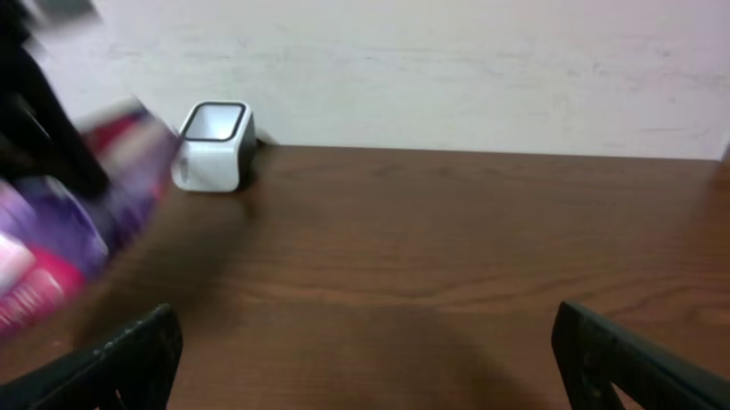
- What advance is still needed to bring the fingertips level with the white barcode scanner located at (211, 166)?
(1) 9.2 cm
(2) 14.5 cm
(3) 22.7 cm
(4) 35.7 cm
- (4)
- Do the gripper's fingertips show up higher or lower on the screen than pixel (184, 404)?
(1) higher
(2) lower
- (1)
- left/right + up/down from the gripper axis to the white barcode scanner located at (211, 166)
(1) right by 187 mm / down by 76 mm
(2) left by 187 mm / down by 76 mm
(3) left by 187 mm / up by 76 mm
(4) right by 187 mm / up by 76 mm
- (2)
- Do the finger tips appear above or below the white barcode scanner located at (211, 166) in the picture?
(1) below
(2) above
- (1)
